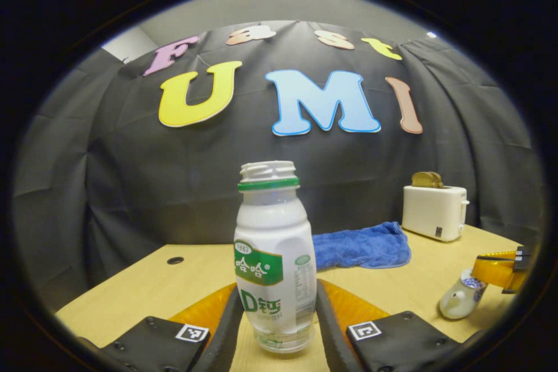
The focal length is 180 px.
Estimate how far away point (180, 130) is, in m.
0.494
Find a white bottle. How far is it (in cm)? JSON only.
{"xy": [275, 259], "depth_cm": 9.2}
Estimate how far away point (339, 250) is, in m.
0.391
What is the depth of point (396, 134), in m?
0.502
